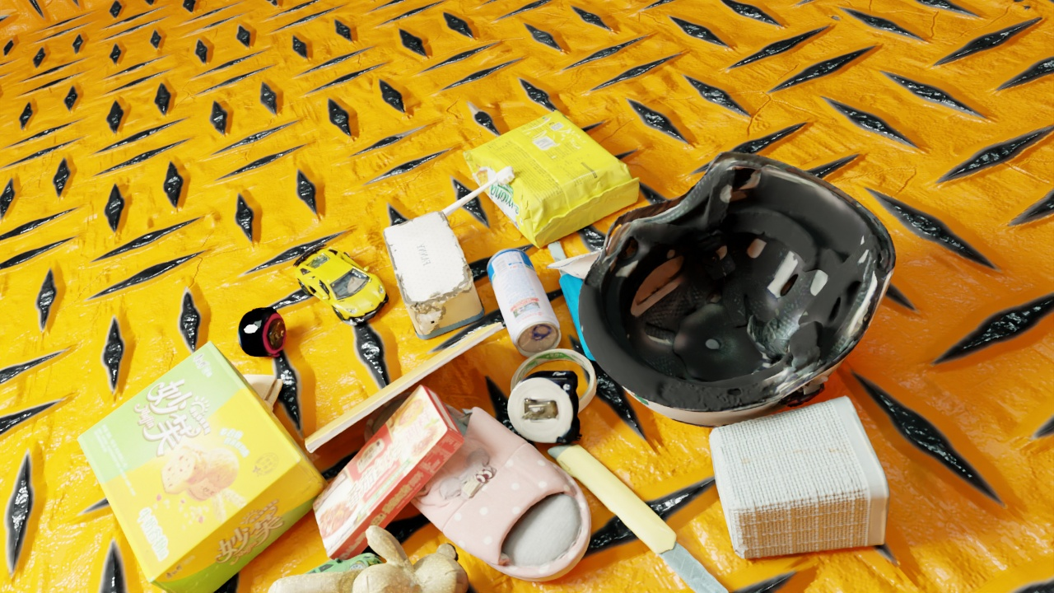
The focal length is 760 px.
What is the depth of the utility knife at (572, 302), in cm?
84.8
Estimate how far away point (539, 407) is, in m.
0.692
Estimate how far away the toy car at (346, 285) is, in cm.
94.0
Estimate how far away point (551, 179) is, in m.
0.969
